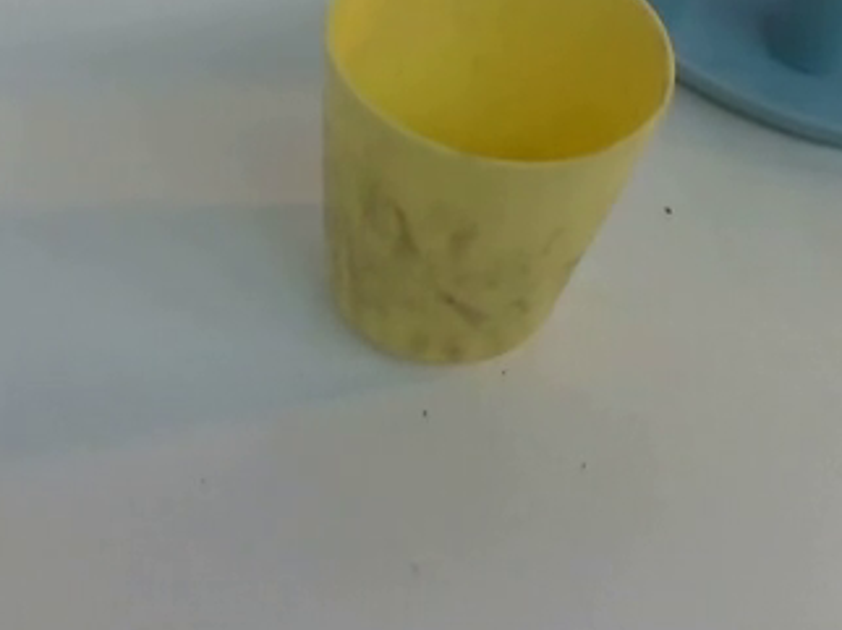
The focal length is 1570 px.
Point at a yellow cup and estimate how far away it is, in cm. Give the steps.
Position in the image: (498, 66)
Edges: (325, 146), (641, 146)
Span in the image = 641 - 325 = 316 px
Actual span ~ 7.4 cm
Distance = focal length * actual span / span in the image = 1570 * 7.4 / 316 = 36.8 cm
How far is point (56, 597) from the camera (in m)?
0.344
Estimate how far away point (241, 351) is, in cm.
39.7
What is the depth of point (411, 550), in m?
0.363
